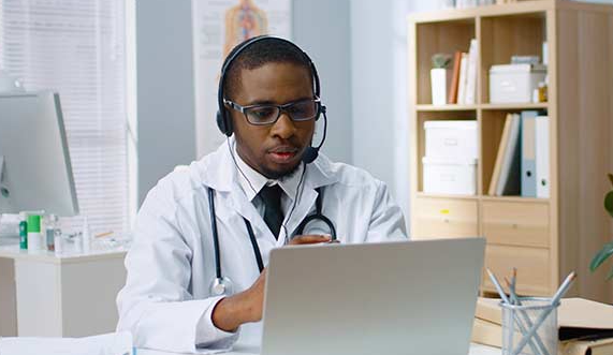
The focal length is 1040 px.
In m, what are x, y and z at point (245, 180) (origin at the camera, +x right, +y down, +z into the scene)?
(-0.13, 0.01, 2.16)

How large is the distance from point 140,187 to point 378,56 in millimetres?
1390

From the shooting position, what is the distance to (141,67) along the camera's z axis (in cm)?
495

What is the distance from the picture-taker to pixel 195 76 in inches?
200

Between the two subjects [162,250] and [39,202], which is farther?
[39,202]

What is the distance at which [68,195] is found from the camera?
359 centimetres

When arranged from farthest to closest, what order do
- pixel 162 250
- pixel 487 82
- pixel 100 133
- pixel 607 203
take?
pixel 100 133 → pixel 487 82 → pixel 607 203 → pixel 162 250

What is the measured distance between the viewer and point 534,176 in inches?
158

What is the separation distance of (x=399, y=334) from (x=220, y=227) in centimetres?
73

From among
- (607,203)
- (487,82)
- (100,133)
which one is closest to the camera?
(607,203)

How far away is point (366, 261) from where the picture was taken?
1.46 metres

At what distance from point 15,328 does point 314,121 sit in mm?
2025

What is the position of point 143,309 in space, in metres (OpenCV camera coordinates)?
(-0.30, 0.24, 1.93)

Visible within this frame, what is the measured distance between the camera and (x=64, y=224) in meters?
4.91

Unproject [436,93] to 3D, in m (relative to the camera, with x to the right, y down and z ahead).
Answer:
(0.55, -0.36, 4.44)

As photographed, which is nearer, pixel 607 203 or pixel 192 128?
pixel 607 203

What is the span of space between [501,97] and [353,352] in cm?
278

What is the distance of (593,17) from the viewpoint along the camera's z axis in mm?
3989

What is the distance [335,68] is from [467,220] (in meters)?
1.52

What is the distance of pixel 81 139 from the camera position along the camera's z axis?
4.95 meters

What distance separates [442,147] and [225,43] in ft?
4.50

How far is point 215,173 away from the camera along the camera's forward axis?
2195 mm

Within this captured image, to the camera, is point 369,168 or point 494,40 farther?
point 369,168
